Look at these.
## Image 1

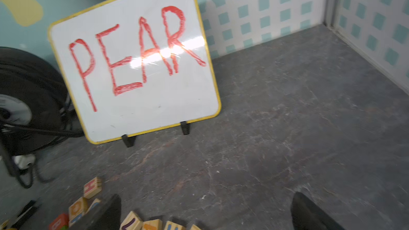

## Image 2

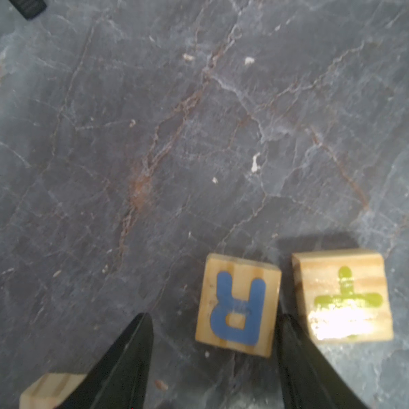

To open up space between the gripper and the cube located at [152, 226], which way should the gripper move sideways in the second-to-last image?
right
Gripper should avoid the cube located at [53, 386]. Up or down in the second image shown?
up
